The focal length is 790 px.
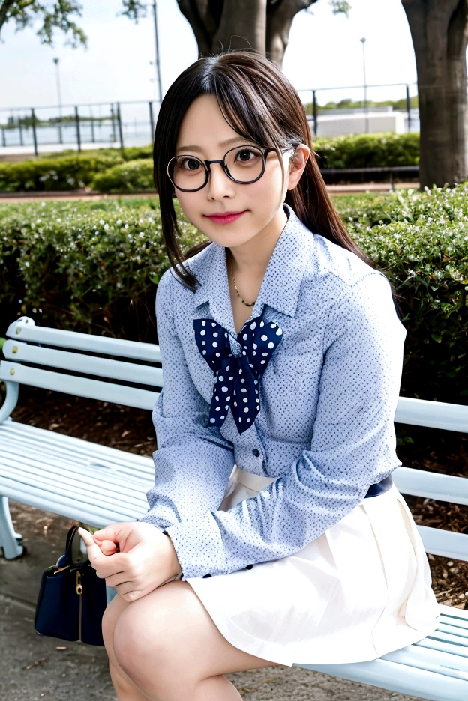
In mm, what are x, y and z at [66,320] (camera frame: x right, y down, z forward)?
(-915, -166, 4297)

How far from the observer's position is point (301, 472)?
1811mm

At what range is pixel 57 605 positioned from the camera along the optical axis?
2.21 metres

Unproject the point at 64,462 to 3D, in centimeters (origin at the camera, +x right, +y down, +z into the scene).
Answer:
(-64, 43, 300)

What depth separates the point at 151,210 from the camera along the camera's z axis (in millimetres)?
5047

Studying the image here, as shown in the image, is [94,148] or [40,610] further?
[94,148]

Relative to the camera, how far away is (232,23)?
5.29 m

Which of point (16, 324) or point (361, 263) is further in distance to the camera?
point (16, 324)

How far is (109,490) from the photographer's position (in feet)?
8.97

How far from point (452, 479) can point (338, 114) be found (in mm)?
16721

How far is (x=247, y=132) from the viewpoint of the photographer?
1.71m

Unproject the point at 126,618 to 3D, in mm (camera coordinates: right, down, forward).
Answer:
(-231, 575, 1688)

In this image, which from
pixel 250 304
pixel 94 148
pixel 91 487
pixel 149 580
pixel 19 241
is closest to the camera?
pixel 149 580

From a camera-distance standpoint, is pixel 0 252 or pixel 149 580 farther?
pixel 0 252

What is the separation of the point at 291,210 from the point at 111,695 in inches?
63.5

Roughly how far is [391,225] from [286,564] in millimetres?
1808

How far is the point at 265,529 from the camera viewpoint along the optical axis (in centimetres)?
178

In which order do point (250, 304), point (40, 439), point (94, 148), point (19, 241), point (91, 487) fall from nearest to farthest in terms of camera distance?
point (250, 304)
point (91, 487)
point (40, 439)
point (19, 241)
point (94, 148)

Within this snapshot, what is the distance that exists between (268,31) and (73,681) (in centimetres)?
540

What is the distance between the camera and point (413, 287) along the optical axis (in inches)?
114

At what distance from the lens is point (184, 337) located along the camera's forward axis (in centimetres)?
207

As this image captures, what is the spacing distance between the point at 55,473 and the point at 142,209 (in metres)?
2.61

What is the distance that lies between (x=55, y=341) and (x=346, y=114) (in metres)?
16.4
